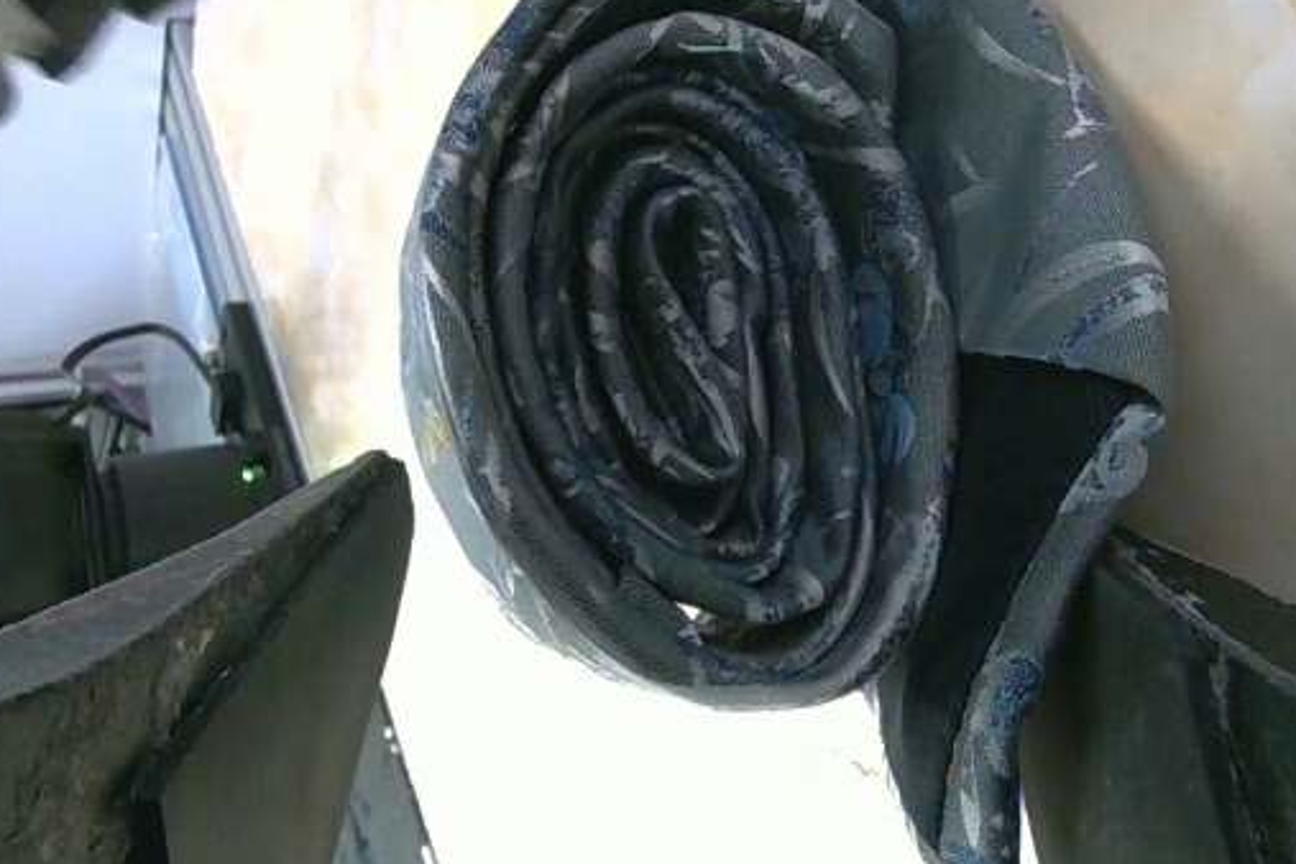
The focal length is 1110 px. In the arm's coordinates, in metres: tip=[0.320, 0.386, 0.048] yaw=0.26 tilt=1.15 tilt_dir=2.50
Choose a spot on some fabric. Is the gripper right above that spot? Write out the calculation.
Fabric: at (788, 300)
Spot straight below the gripper: (689, 474)
Offset right in the picture ~ 0.020 m
Offset up in the picture ~ 0.024 m
Picture right, in the arm's axes = (cos(yaw), sin(yaw)) = (cos(0.26), sin(0.26)) = (0.966, 0.257)
Picture up, in the arm's axes = (-sin(yaw), cos(yaw)) = (-0.257, 0.966)
Move = offset right * picture right + offset up * picture up = 0.020 * (0.966, 0.257) + 0.024 * (-0.257, 0.966) = (0.013, 0.028) m
New position = tip + move = (0.320, 0.386) + (0.013, 0.028) = (0.333, 0.414) m
Distance to move = sqrt(0.013**2 + 0.028**2) = 0.031 m
Lined up (within 0.02 m)? 0.031 >= 0.02, so no
